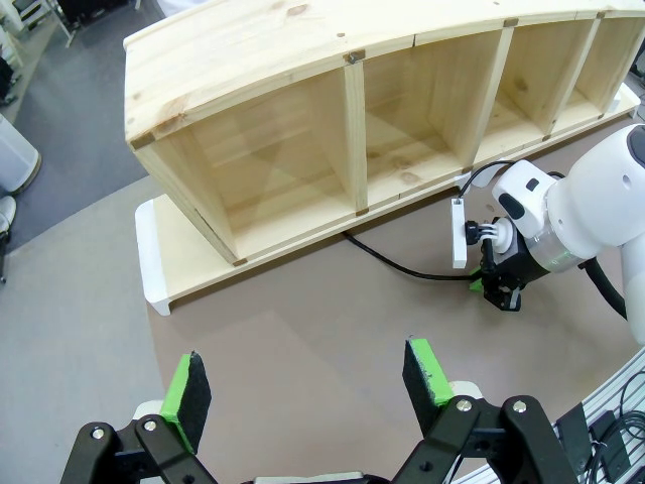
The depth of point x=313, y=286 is 55 centimetres.
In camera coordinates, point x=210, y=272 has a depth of 53 centimetres.
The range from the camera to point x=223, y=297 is 56 centimetres.
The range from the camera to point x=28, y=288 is 90 centimetres.
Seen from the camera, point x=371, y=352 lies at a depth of 50 centimetres.
